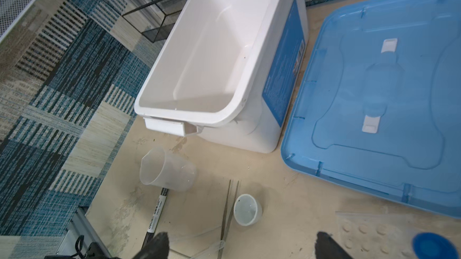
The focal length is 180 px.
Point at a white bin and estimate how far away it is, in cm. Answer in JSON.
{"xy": [215, 91], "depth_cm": 44.9}
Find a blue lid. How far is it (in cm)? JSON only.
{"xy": [434, 249], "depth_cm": 19.3}
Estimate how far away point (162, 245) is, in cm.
8.7
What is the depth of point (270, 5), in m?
0.223
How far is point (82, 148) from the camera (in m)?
0.638
